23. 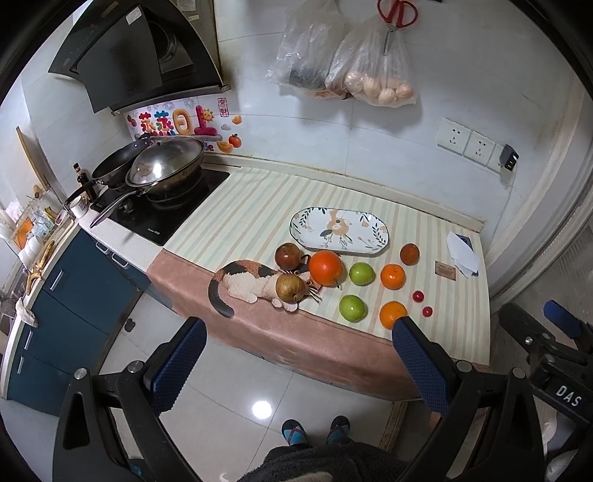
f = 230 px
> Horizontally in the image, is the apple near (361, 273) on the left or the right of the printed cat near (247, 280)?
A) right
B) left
A
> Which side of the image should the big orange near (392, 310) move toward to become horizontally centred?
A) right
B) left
B
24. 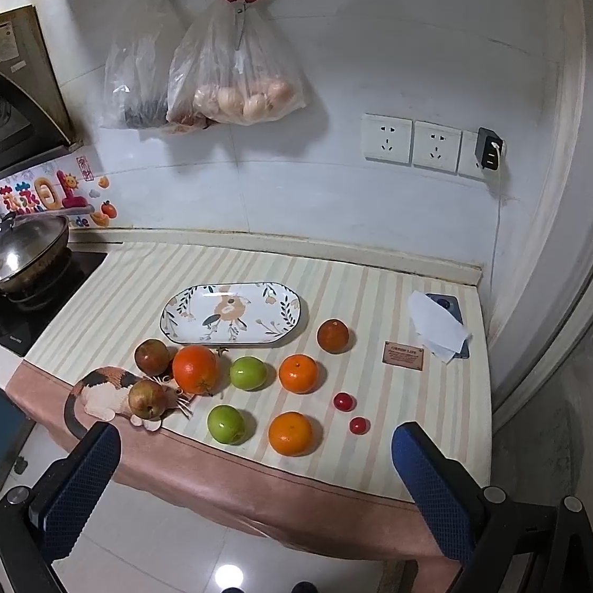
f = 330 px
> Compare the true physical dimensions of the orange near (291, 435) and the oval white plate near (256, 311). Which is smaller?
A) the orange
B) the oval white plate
A
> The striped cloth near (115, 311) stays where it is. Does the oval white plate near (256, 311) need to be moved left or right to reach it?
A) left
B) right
A
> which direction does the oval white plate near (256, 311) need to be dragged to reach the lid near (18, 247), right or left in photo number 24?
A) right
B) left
B
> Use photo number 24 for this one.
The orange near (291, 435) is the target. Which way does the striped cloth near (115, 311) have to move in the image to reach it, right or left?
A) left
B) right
B
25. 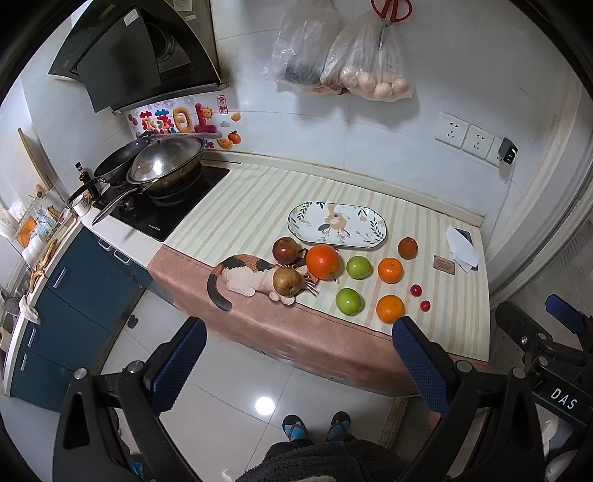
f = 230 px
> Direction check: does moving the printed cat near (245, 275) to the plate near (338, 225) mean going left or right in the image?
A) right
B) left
A
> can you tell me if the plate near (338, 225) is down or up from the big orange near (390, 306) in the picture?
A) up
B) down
A
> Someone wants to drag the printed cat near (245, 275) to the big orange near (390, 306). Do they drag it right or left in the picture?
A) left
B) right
B
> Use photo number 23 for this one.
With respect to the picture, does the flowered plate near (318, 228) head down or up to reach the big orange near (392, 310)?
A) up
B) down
B
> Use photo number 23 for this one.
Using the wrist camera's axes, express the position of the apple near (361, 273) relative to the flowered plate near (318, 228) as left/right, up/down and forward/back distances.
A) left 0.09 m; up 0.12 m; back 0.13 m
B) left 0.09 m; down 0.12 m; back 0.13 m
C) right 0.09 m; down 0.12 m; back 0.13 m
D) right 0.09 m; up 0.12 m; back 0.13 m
C
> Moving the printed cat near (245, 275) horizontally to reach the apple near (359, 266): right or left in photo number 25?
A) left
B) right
B
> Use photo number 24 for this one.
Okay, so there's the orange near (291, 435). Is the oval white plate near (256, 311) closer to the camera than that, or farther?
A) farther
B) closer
A
